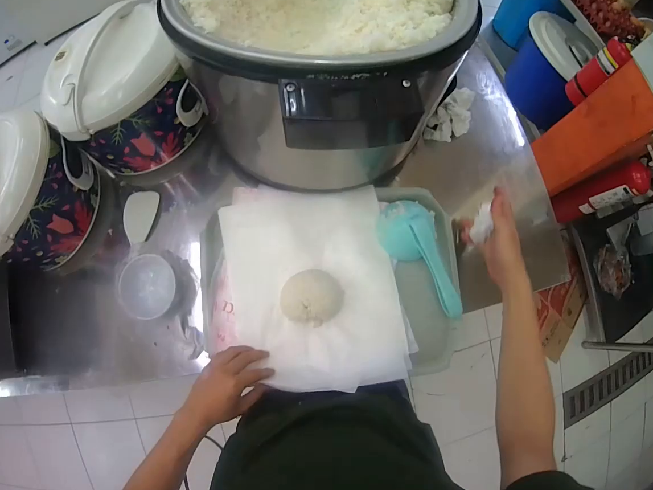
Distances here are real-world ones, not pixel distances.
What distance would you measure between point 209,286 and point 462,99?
565mm

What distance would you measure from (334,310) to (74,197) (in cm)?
45.4

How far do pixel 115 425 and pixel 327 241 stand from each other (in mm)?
1352

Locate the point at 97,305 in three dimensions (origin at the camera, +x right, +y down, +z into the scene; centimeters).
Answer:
(-40.5, 9.9, 51.9)

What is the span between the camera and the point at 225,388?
0.414 m

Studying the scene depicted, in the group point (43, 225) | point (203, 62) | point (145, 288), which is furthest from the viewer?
point (145, 288)

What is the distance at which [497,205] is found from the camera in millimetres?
427

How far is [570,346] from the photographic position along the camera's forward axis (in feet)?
4.509

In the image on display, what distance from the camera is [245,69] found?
0.279 m

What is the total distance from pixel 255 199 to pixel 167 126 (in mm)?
183

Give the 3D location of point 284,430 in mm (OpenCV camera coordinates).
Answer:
(-48, 224, 380)

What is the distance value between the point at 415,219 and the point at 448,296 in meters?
0.127

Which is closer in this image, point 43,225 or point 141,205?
point 43,225

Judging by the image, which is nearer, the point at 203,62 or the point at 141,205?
the point at 203,62

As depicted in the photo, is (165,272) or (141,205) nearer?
(165,272)

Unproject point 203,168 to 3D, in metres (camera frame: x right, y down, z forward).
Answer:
(-0.249, -0.160, 0.676)

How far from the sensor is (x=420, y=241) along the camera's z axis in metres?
0.510

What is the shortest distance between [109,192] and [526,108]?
1.737 metres

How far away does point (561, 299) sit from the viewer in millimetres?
1419

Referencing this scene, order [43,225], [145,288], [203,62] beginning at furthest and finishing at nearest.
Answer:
[145,288] → [43,225] → [203,62]

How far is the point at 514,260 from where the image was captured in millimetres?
414

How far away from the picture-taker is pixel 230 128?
0.471m

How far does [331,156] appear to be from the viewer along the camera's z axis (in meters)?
0.523
